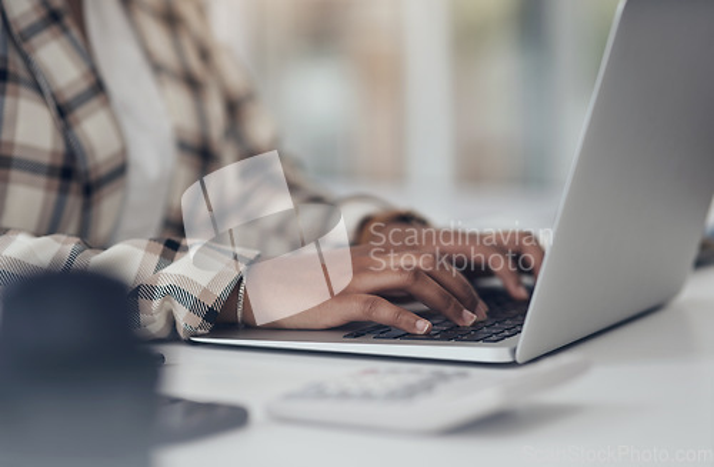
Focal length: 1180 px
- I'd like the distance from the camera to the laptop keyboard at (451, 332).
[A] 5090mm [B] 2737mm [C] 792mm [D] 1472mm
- [C] 792mm
